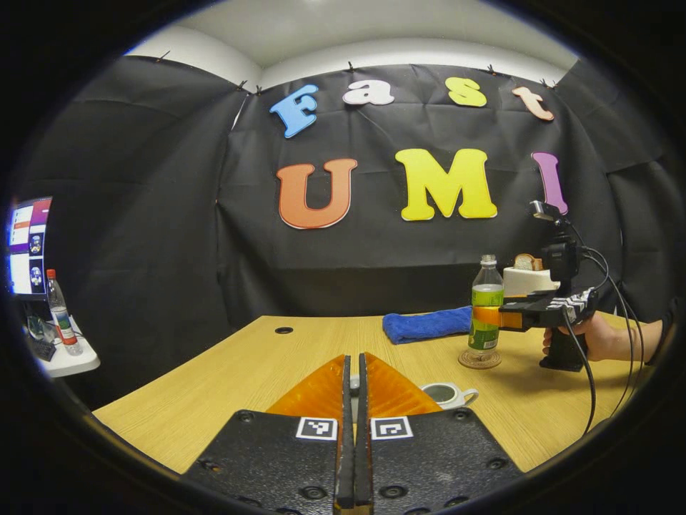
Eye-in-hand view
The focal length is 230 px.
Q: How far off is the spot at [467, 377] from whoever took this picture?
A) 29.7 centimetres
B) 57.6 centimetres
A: A) 29.7 centimetres
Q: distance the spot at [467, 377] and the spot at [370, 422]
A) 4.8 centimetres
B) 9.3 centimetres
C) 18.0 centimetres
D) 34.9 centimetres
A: D) 34.9 centimetres
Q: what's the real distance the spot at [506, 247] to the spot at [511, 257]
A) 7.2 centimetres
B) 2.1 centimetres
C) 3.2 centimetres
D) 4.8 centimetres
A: D) 4.8 centimetres
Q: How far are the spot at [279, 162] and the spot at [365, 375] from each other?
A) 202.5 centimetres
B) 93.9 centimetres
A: B) 93.9 centimetres
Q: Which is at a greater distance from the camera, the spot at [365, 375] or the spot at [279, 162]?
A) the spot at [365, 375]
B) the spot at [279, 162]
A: B) the spot at [279, 162]
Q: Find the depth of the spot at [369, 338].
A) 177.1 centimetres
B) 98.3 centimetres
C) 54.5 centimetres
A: C) 54.5 centimetres
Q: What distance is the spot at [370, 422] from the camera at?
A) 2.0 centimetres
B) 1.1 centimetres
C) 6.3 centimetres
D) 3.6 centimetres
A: C) 6.3 centimetres
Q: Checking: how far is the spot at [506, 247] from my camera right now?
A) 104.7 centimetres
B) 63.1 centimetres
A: B) 63.1 centimetres
